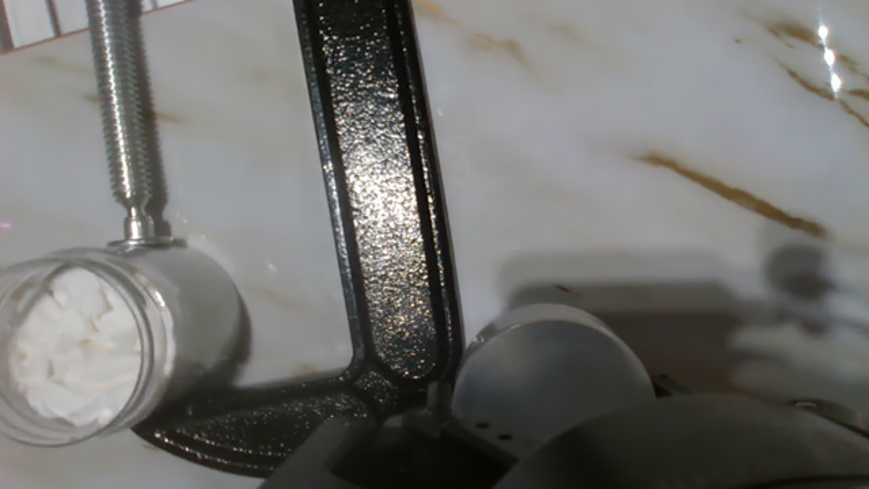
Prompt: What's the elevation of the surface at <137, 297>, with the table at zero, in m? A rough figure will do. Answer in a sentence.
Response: It's 0.07 meters up.

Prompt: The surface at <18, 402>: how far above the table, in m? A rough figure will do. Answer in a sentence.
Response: It's 0.06 meters up.

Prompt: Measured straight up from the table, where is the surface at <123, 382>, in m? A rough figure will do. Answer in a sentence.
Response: It's 0.06 meters up.

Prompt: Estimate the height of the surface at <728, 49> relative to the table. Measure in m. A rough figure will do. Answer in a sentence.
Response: It's 0.00 meters up.

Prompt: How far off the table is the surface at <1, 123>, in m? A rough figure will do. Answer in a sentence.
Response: Its height is 0.00 meters.

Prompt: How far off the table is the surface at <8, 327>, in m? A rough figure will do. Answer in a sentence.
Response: Its height is 0.06 meters.

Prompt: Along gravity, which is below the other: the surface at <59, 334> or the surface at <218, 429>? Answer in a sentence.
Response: The surface at <218, 429> is lower.

